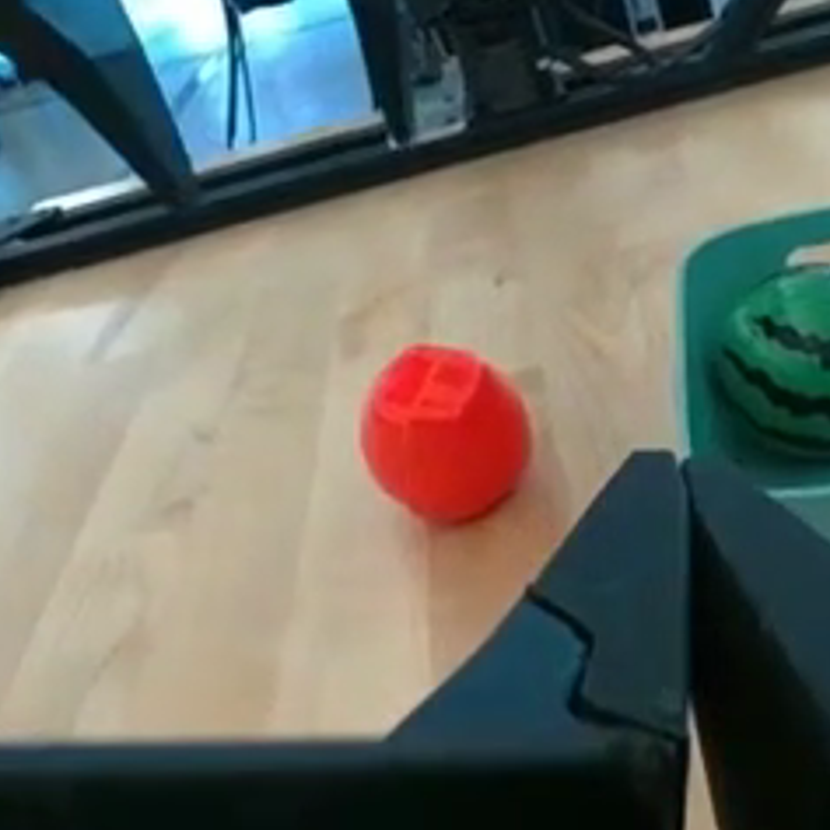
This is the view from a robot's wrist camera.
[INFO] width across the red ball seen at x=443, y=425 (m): 0.057
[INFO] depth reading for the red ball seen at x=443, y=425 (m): 0.361
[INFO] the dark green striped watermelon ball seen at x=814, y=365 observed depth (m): 0.339
